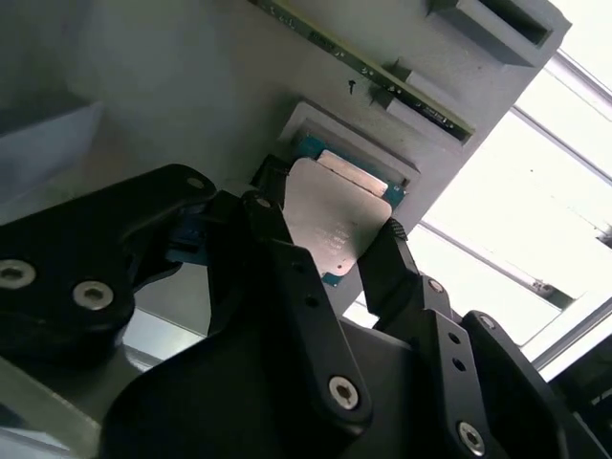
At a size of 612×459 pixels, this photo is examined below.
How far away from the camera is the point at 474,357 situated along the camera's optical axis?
0.352 ft

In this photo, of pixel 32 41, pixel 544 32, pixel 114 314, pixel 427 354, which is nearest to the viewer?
pixel 114 314

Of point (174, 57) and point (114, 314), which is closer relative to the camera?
point (114, 314)

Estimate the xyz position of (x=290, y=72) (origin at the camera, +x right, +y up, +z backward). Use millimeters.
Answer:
(-6, 59, -145)

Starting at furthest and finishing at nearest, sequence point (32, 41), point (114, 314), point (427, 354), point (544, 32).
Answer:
1. point (32, 41)
2. point (544, 32)
3. point (427, 354)
4. point (114, 314)

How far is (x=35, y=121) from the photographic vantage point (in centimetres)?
11.9

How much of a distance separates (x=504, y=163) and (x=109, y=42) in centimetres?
17.0

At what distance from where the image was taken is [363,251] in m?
0.15

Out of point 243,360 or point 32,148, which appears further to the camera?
point 32,148

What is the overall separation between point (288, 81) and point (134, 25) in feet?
0.20

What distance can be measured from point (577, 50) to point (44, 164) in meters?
0.20

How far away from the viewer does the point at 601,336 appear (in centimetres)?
21.3

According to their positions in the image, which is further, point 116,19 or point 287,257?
point 116,19

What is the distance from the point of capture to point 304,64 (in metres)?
0.14

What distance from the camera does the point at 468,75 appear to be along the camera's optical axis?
0.14 meters

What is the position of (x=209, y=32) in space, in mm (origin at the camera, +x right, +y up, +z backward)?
(-35, 72, -138)

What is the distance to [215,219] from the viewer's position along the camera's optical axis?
10.8cm

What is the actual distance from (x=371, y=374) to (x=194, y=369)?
0.04m

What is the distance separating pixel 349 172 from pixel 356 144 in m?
0.01

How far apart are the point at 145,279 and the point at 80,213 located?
0.03 metres

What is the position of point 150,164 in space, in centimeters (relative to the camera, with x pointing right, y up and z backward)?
(-6.6, 2.7, -16.2)

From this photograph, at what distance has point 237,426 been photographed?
61 mm

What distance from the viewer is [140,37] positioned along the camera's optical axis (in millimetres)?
139
